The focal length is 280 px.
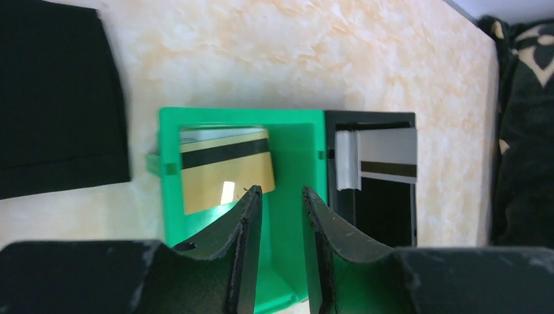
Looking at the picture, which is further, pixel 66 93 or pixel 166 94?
pixel 166 94

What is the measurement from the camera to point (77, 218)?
20.3 centimetres

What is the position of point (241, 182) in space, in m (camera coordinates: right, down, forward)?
(-0.034, 0.022, 0.241)

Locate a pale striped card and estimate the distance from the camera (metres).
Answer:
(388, 154), 0.297 metres

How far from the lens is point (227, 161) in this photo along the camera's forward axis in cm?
23.4

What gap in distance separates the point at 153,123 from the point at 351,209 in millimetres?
241

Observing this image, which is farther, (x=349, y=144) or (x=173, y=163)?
(x=349, y=144)

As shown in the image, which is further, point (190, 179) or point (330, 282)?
point (190, 179)

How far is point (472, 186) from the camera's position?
1.670 ft

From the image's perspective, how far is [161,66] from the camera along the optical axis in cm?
22.9

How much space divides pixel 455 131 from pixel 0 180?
558 mm

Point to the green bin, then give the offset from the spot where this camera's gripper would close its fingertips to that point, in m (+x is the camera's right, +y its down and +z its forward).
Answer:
[294,150], offset (0.010, -0.024, 0.086)

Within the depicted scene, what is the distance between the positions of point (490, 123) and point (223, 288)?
2.103ft

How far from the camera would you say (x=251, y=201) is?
0.117m

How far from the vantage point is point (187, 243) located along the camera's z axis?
0.075 meters

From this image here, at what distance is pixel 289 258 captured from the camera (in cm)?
25.7

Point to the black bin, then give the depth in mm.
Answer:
(405,223), 292 mm

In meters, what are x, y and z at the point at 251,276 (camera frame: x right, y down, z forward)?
(-0.011, 0.044, 0.104)

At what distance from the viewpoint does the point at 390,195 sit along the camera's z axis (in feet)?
0.995

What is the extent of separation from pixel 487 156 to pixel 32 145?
2.164ft
